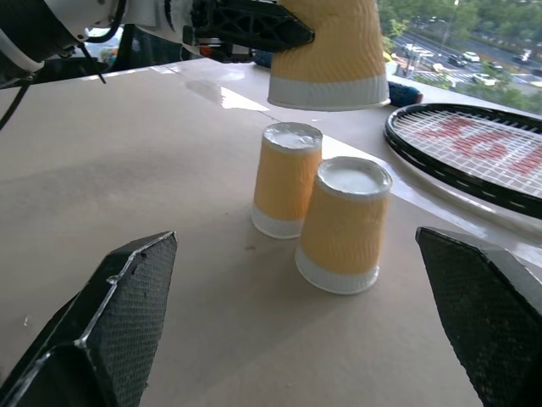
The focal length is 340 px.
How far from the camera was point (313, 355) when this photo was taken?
21.5 cm

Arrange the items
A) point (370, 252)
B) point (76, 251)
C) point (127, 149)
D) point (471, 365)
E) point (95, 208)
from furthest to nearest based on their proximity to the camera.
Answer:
1. point (127, 149)
2. point (95, 208)
3. point (76, 251)
4. point (370, 252)
5. point (471, 365)

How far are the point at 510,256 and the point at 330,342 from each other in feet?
0.56

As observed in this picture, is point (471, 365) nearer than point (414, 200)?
Yes

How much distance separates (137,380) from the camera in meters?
0.07

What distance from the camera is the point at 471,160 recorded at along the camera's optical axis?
1.291 ft

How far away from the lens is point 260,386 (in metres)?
0.20

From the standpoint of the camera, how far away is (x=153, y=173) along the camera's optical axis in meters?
0.38

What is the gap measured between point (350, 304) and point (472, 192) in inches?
7.90

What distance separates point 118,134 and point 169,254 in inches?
16.25

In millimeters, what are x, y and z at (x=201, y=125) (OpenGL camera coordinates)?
(-96, 114, -486)

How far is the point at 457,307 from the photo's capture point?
3.18 inches

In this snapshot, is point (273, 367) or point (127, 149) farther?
point (127, 149)

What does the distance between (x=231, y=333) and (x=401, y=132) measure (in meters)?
0.36

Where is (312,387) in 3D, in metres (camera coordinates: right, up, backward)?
(0.027, -0.111, -0.200)

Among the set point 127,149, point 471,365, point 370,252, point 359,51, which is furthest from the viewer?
point 127,149

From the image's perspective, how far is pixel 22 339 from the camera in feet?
0.71

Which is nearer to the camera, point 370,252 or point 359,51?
point 359,51

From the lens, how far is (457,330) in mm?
81

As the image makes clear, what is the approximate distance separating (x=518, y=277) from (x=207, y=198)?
0.994ft

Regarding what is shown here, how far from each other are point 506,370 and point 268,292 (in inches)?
7.84

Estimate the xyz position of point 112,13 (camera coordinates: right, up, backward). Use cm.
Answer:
(-12.7, 15.5, -26.9)

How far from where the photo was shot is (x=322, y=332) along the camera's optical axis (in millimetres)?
229
